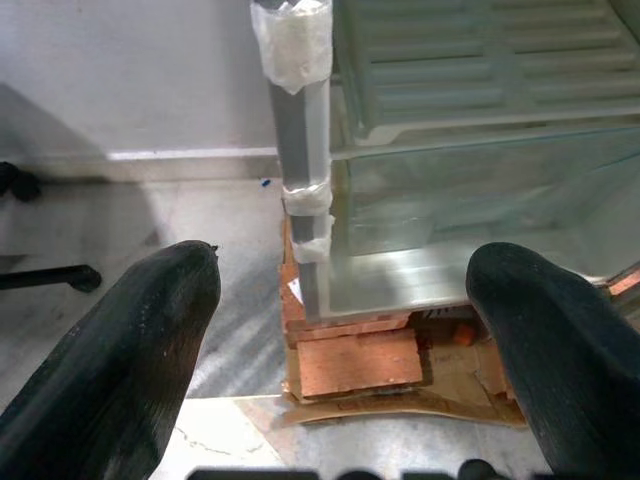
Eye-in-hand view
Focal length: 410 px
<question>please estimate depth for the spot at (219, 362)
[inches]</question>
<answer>About 29.3 inches</answer>
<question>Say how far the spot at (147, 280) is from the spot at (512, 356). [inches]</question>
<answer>About 3.0 inches</answer>
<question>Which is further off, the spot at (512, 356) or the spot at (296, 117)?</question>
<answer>The spot at (296, 117)</answer>
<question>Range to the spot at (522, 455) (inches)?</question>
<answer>About 26.0 inches</answer>
